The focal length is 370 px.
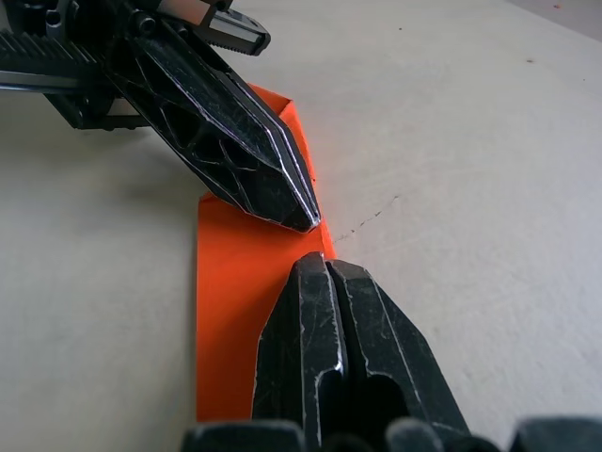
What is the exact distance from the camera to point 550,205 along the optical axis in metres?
0.124

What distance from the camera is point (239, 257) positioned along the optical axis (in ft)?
0.354

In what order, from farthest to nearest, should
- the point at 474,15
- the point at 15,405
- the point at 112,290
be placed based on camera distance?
1. the point at 474,15
2. the point at 112,290
3. the point at 15,405

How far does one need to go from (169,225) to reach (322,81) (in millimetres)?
94

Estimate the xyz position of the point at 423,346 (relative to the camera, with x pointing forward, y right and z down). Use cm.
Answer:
(6.5, 2.2, 2.2)

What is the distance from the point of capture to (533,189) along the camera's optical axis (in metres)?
0.128

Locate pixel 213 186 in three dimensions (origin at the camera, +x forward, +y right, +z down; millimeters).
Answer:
(103, -25, -10)

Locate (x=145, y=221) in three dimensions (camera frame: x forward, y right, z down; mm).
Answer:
(116, -49, -1)

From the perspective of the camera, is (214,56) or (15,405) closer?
(15,405)

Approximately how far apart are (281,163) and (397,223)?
45mm

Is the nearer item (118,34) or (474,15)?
(118,34)

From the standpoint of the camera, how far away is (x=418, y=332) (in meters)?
0.067

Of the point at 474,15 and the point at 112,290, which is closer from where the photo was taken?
the point at 112,290

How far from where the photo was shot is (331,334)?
6.3 centimetres

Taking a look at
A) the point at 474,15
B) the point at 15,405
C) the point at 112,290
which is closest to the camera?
the point at 15,405

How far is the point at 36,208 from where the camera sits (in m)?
0.116

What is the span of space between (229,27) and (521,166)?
0.382 feet

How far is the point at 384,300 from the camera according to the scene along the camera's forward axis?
2.90 inches

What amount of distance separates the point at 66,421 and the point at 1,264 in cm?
5.1

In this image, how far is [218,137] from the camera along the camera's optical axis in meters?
0.096

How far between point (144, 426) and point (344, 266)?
58 mm

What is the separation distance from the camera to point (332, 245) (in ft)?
0.370

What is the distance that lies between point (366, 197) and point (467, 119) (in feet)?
0.210
